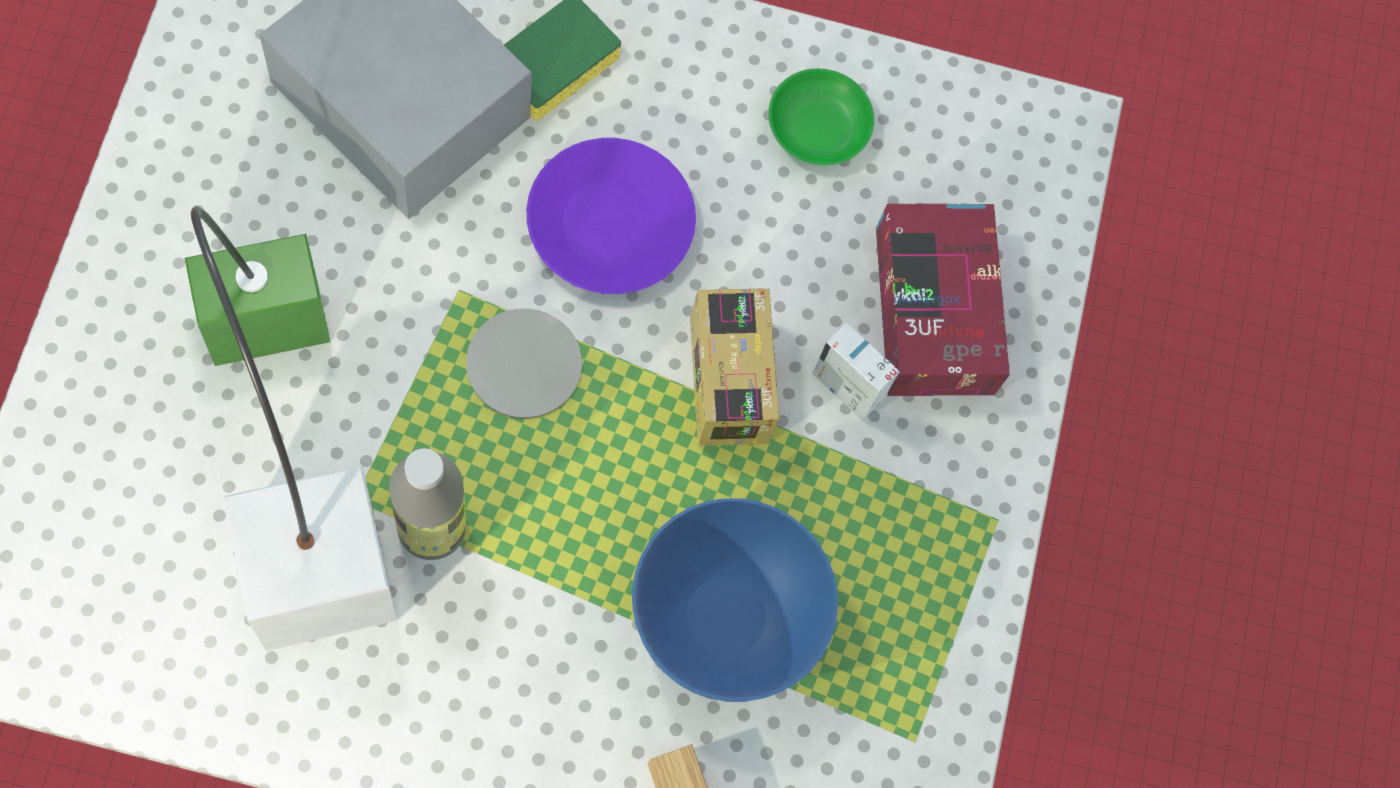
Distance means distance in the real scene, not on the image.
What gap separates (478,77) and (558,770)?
0.617 metres

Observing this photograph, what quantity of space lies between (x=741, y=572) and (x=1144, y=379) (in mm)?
1150

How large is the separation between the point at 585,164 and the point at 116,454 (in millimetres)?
498

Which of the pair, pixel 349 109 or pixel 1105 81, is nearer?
pixel 349 109

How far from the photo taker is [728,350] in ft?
5.653

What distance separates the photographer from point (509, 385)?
176.8 cm

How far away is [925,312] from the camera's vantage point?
1.769 metres

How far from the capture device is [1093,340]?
2.722m

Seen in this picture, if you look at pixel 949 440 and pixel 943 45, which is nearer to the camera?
pixel 949 440

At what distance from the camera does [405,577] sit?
1708 millimetres

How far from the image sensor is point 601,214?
1.829 m

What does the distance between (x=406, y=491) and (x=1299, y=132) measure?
1.758 metres

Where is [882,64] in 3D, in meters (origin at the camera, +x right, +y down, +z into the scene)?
(0.178, -0.321, 1.912)

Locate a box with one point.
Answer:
[734, 367]

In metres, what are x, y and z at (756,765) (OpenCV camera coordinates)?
(0.049, 0.319, 1.686)

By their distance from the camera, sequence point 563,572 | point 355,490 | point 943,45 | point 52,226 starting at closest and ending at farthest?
point 355,490 < point 563,572 < point 52,226 < point 943,45

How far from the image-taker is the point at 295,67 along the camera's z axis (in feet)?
5.734

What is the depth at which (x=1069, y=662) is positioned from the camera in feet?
8.447

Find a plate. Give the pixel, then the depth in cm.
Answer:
[611, 215], 183.0 cm
